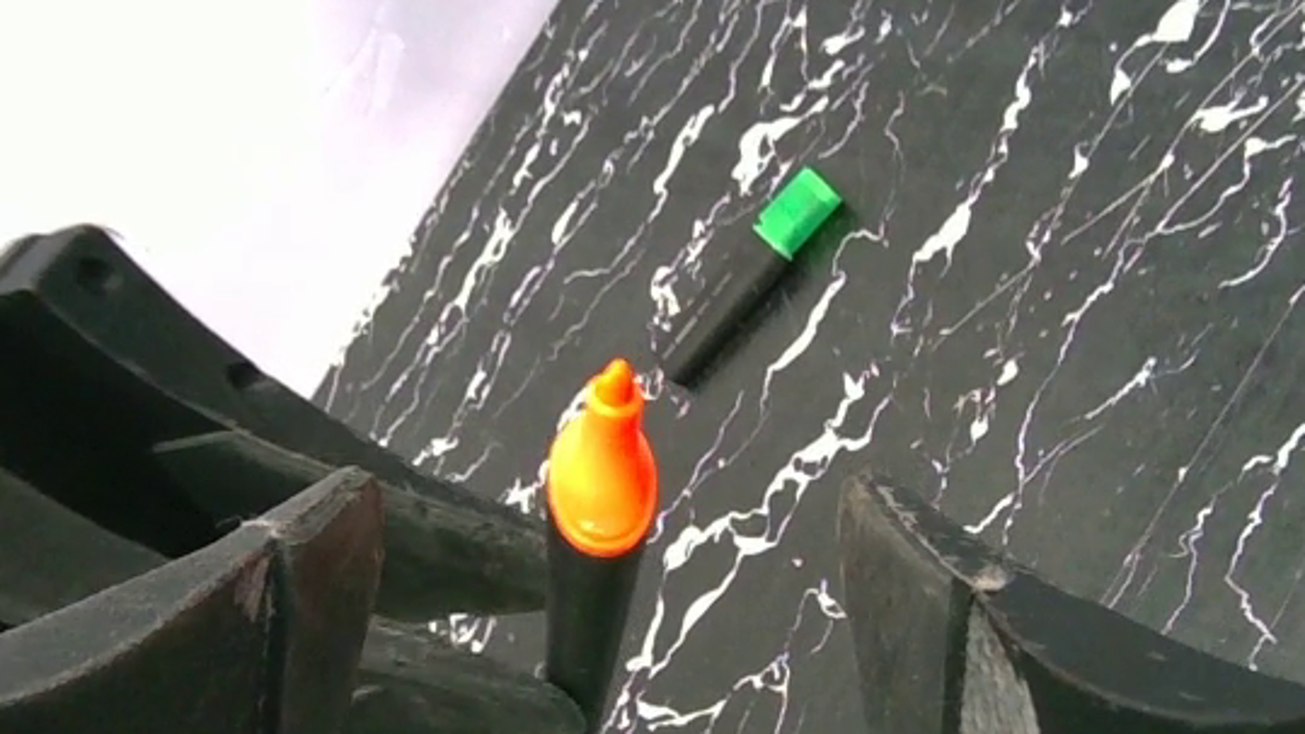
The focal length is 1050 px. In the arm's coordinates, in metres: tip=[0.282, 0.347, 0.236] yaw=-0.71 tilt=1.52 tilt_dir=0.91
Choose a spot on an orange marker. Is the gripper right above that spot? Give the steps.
Orange marker: at (596, 468)
Going straight down, the gripper lands at: (605, 493)
Error right in the picture ~ -0.001 m
Error up in the picture ~ 0.004 m
Picture right, in the arm's axes = (cos(yaw), sin(yaw)) = (cos(-0.71), sin(-0.71)) = (0.758, -0.652)
Picture up, in the arm's axes = (-sin(yaw), cos(yaw)) = (0.652, 0.758)
Move = error right * picture right + error up * picture up = -0.001 * (0.758, -0.652) + 0.004 * (0.652, 0.758) = (0.002, 0.004) m
Target = tip + move = (0.282, 0.347) + (0.002, 0.004) = (0.284, 0.351) m
Distance to move = sqrt(0.002**2 + 0.004**2) = 0.004 m
Lined up (within 0.02 m)? 0.004 < 0.02, so yes
